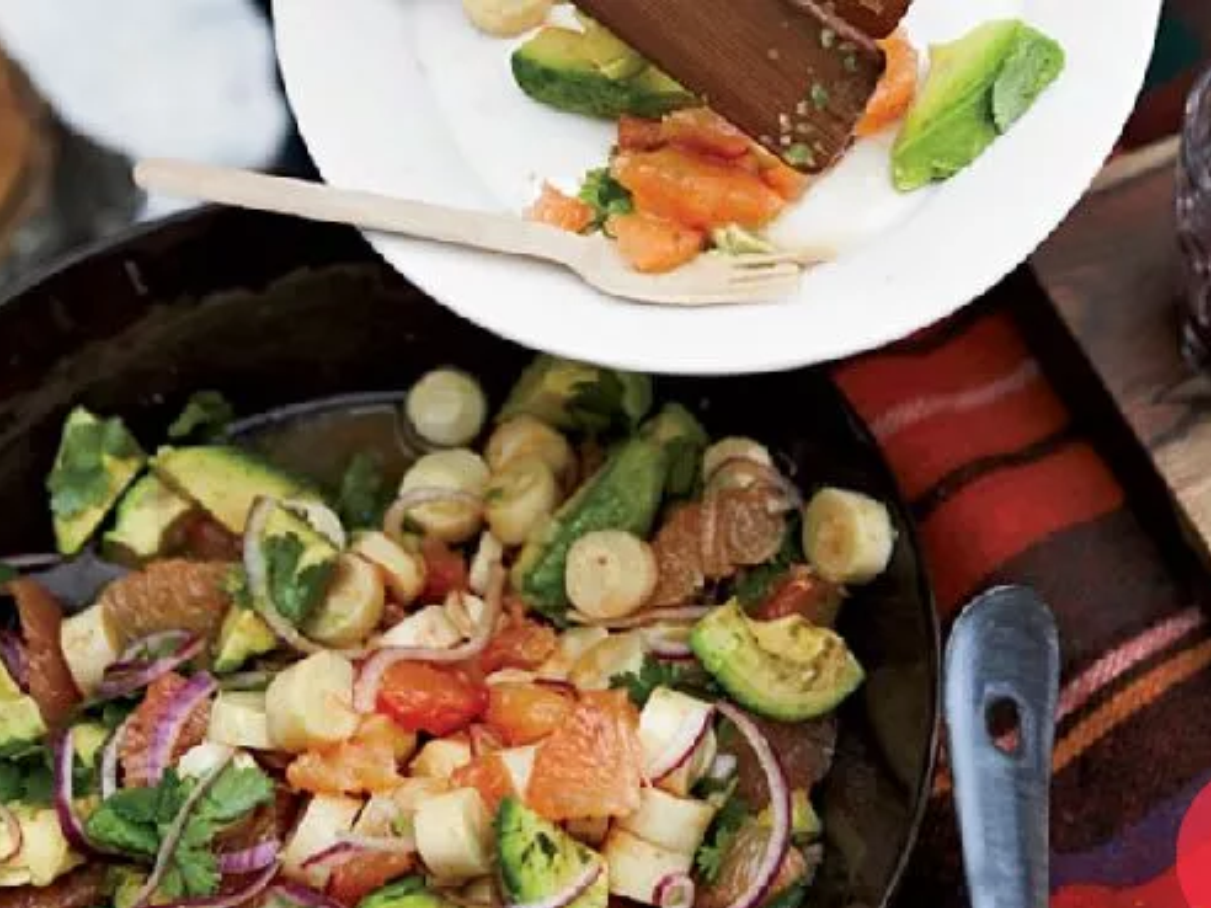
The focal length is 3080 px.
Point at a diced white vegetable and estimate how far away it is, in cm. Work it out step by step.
Location: (311, 702)
Opposite edges: (279, 746), (345, 658)
Size in the image = sqrt((345 - 279)**2 + (746 - 658)**2) = 110 px
True size ~ 2.8 cm
Depth = focal length * true size / size in the image = 3080 * 2.8 / 110 = 78.4 cm
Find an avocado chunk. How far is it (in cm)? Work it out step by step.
Location: (589, 77)
Opposite edges: (513, 55), (692, 104)
Size in the image = sqrt((692 - 513)**2 + (104 - 55)**2) = 186 px
True size ~ 4.8 cm
Depth = focal length * true size / size in the image = 3080 * 4.8 / 186 = 79.5 cm
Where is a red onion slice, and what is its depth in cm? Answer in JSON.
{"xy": [774, 832], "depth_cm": 77.2}
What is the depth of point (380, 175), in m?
0.78
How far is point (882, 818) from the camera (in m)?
0.77
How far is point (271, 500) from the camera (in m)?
0.83
